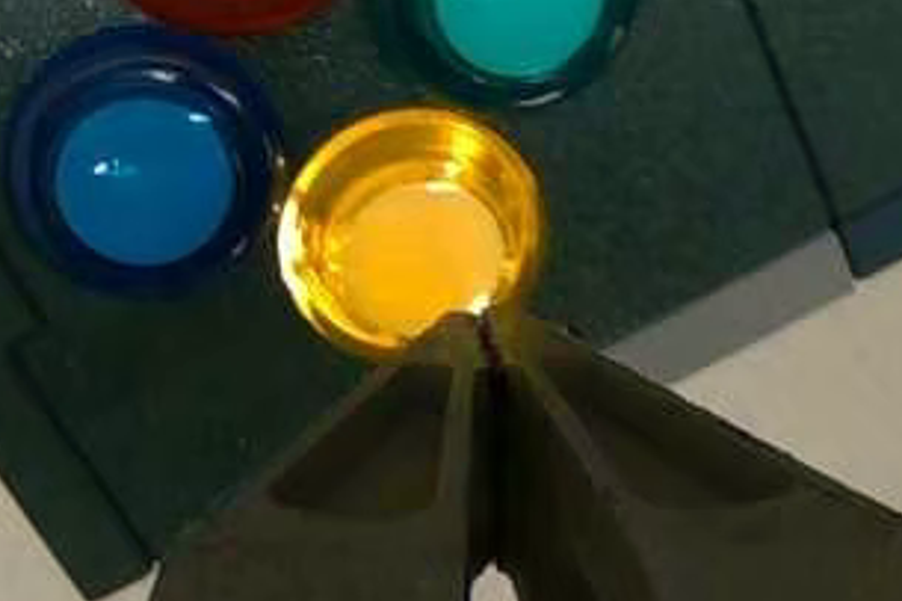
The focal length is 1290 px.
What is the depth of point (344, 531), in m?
0.085
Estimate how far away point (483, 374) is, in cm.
11.8
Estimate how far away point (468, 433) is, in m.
0.103
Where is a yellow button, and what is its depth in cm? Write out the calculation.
Position in the image: (409, 229)
Edges: (281, 277), (534, 176)
Size in the image = √((534 - 281)² + (277 - 176)²) = 272 px
Real size ≈ 3.3 cm
Distance from the camera = focal length · real size / size in the image = 1290 · 3.3 / 272 = 15.7 cm
